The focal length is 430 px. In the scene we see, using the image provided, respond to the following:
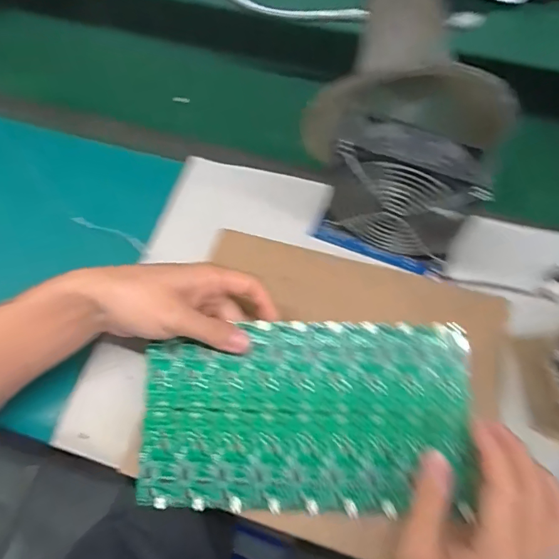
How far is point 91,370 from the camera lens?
383 mm

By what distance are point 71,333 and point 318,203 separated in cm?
26.5

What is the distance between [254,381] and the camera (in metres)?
0.34

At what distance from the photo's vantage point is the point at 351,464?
12.88 inches

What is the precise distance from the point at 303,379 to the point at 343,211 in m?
0.16

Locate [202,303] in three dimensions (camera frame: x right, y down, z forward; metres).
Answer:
(-0.063, 0.020, 0.355)

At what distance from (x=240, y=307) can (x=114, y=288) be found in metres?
0.10

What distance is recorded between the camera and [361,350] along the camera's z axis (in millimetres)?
343

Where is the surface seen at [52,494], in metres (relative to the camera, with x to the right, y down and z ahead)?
(-0.504, 0.477, 0.956)

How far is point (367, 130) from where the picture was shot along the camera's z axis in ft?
1.13

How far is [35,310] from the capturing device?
1.083 ft

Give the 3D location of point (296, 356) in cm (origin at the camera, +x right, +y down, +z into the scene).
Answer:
(1.4, 6.2, 34.5)

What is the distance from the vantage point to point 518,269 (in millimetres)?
415

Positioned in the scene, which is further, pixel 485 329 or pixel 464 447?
pixel 485 329

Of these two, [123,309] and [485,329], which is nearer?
[123,309]

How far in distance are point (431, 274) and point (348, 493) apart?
21.2 cm

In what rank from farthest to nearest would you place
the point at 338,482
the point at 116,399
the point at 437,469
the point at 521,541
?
the point at 116,399, the point at 338,482, the point at 437,469, the point at 521,541

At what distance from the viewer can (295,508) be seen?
1.059 feet

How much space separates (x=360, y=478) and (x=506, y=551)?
10.4 centimetres

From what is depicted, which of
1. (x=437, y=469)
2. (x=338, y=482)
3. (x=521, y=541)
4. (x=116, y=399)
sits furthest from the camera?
(x=116, y=399)

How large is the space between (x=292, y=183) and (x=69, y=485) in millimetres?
890

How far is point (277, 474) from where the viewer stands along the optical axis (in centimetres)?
32.7

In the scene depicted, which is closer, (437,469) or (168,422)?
(437,469)
